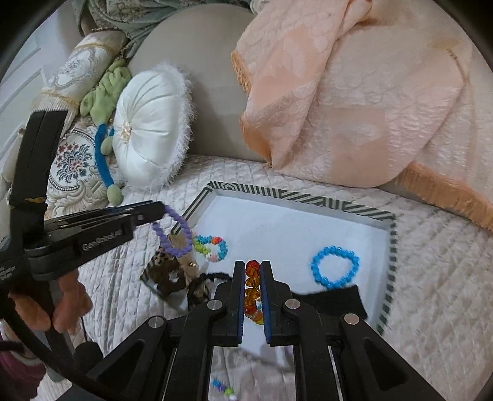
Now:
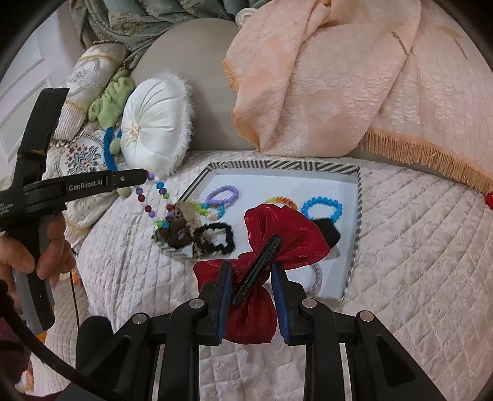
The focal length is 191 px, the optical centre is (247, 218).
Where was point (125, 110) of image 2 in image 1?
[118, 106]
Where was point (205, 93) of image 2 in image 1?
[209, 90]
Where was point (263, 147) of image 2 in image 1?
[275, 164]
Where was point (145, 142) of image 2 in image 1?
[137, 146]
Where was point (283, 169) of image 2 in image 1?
[301, 203]
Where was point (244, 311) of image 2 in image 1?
moved
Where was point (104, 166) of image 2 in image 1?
[95, 168]
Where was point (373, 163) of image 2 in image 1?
[404, 201]
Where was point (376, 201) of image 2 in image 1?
[405, 256]
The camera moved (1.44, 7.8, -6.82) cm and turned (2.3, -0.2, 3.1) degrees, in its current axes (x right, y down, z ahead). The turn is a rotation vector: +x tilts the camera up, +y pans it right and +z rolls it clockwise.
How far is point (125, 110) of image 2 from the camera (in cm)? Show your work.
In image 1: (118, 106)
Lens distortion: too large to triangulate
Depth ≈ 51.1 cm
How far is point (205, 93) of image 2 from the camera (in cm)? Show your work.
In image 1: (209, 90)
Lens distortion: too large to triangulate
Depth ≈ 46.7 cm
